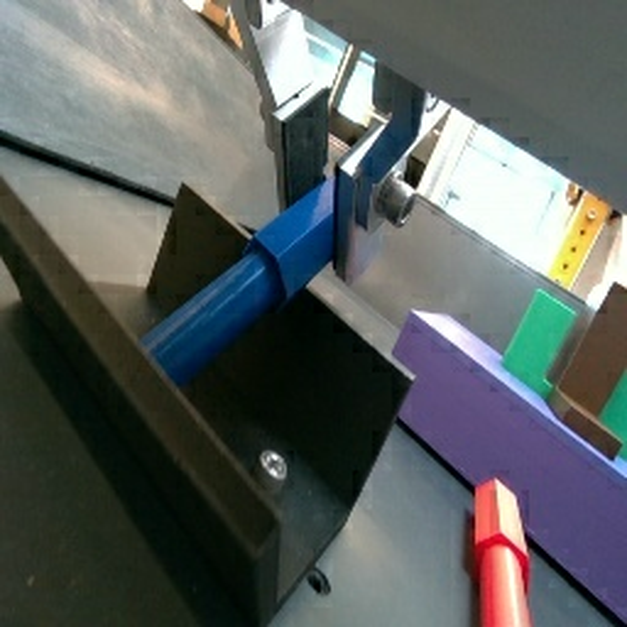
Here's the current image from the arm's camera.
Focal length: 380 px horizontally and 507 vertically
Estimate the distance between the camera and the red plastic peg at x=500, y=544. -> Depth: 6.1 inches.
